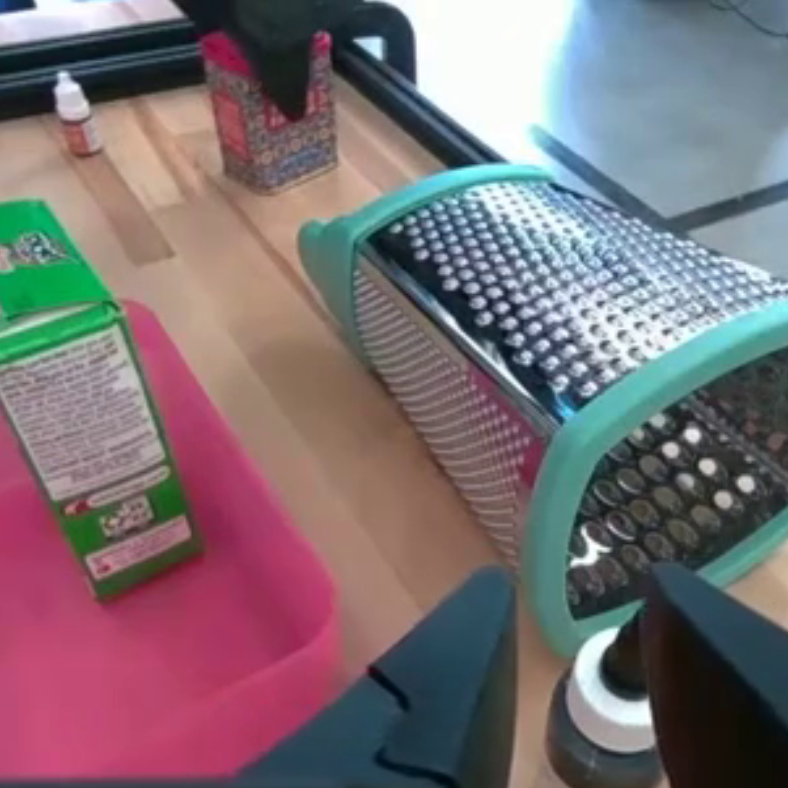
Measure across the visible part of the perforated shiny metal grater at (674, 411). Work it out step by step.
Actual size ≈ 20.3 cm
Edges: (510, 165), (768, 550)
Size in pixels = √((768 − 510)² + (550 − 165)²) = 463 px
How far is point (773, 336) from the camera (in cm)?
25.5
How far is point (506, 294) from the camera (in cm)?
29.8
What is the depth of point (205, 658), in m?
0.30
